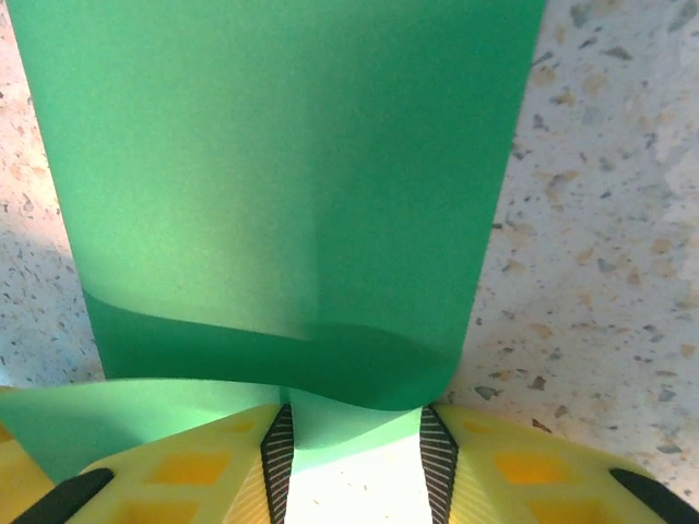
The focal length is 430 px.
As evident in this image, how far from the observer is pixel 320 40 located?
6.7cm

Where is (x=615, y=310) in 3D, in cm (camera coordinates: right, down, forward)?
(4.3, 0.7, 6.9)

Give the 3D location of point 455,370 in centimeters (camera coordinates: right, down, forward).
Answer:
(2.1, 2.1, 8.5)

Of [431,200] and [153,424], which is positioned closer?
[431,200]

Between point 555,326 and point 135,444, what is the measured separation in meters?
0.10

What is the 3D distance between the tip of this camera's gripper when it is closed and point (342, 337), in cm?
2.0

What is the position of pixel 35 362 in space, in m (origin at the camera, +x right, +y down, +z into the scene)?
(-0.109, 0.033, 0.146)

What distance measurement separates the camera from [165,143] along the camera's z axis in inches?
3.39

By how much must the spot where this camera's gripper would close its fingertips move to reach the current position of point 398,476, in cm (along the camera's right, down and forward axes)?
(1.0, 1.6, 1.0)

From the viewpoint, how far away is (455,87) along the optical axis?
63 mm

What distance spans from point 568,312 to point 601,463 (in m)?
0.02

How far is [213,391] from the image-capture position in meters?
0.10

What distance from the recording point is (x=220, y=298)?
98 mm

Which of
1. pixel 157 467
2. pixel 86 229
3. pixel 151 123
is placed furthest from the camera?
pixel 86 229

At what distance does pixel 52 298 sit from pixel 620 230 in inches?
5.69

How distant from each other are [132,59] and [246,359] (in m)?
0.07

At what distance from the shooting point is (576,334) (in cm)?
7.3

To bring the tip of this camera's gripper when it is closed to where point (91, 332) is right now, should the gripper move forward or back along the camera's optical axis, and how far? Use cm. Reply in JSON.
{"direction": "forward", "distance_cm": 3.3}

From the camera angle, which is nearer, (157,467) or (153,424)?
(157,467)

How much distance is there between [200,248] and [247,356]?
2.8cm

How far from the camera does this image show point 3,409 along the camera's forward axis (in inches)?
4.19

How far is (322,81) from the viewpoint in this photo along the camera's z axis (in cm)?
7.0

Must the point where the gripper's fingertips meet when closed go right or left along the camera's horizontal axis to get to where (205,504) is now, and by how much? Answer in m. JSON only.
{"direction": "left", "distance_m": 0.020}

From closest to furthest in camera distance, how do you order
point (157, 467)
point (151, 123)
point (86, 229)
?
point (157, 467) < point (151, 123) < point (86, 229)

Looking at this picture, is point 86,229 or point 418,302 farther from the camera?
point 86,229

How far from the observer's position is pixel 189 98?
0.08 m
